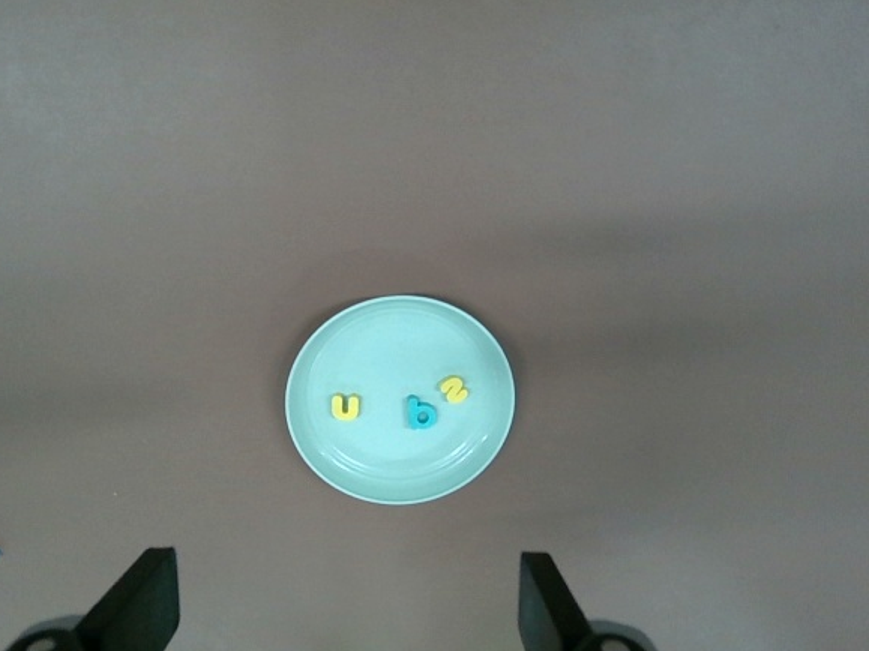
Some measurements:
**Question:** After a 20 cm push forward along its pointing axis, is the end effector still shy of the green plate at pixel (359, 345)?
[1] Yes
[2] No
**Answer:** 1

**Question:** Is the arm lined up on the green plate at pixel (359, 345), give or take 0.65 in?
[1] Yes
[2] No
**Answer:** 2

